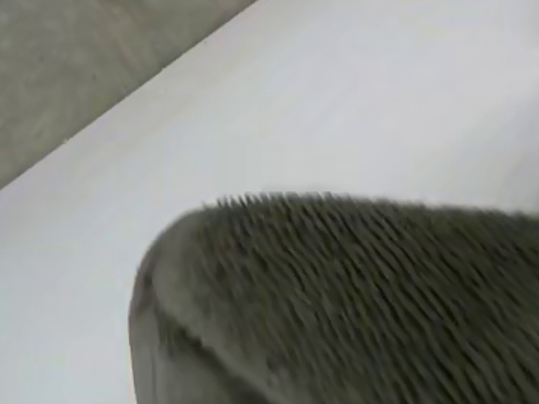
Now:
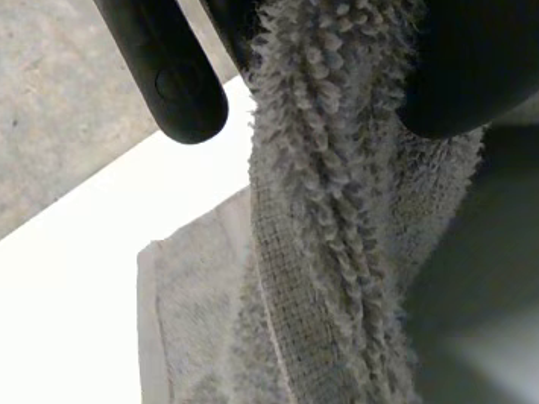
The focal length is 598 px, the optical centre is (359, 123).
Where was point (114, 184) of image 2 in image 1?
[39, 189]
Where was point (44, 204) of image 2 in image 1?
out of view
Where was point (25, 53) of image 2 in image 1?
out of view
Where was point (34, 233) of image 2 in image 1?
out of view
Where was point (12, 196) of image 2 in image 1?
out of view
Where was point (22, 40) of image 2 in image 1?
out of view
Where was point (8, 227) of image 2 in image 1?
out of view
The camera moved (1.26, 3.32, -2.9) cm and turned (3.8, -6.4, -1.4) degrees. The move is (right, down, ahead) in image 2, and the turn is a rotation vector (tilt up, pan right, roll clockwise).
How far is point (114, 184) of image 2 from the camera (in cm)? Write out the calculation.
Match in image 1: (39, 189)
Lens distortion: small
Corrected for the turn = (39, 189) rotated by (-3.8, 6.4, 1.4) degrees = (116, 218)
Shift in y = 218 - 184 = 34 px
Pixels from centre = 218 - 123 = 95 px
Depth = (focal length * move down - pixels from centre * move ahead) / shift = (598 * 3.32 - 95 * (-2.9)) / 34 = (1985.36 - (-275.5)) / 34 = 2260.86 / 34 = 66.5 cm
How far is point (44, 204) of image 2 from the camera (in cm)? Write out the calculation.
Match in image 1: out of view, so can't triangulate
Depth ≈ 68.9 cm
